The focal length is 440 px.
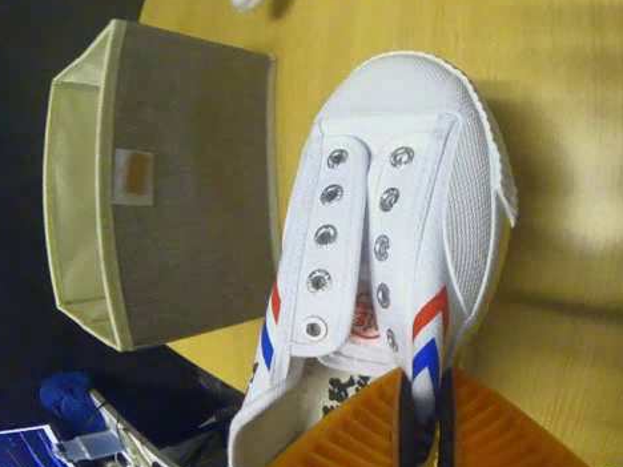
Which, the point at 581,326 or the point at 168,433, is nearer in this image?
the point at 581,326

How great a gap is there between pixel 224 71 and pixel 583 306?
13.33 inches

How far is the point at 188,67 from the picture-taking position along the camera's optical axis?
1.027ft

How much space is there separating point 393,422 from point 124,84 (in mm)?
289

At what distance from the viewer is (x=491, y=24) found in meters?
0.237

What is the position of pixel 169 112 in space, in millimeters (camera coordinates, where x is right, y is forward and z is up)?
(-111, 306, 99)

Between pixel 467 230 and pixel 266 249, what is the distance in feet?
0.883

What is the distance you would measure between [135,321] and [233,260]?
0.104 metres

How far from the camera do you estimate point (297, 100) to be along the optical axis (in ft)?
1.196

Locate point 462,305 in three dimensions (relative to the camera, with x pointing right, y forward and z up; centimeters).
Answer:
(4.7, 13.3, -2.7)

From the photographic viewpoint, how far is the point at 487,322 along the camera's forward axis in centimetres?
27.6

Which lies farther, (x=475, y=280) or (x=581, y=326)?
(x=581, y=326)

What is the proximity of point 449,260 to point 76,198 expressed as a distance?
16.23 inches

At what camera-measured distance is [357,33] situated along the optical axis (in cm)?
31.2

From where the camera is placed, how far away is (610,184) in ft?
0.676

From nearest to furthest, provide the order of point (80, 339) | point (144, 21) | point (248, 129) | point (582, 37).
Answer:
1. point (582, 37)
2. point (248, 129)
3. point (144, 21)
4. point (80, 339)

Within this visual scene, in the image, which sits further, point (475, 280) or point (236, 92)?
point (236, 92)

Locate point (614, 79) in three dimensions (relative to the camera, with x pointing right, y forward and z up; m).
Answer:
(0.170, 0.192, 0.103)

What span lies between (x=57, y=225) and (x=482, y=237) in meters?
0.422

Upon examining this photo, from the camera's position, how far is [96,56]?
1.001 ft

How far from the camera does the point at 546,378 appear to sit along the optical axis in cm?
25.1

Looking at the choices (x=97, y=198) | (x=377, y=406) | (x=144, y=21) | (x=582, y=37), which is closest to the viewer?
(x=377, y=406)

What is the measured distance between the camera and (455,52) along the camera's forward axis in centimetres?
25.9
